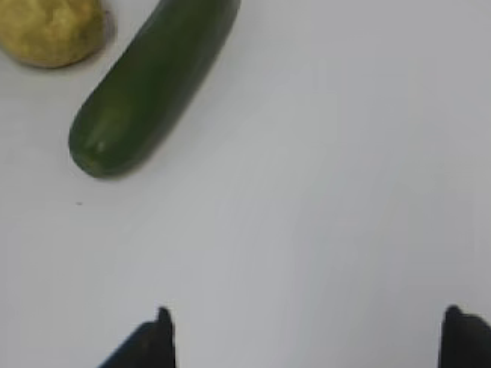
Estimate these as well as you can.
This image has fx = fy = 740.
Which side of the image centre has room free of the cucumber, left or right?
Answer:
right
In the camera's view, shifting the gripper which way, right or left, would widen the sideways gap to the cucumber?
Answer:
right
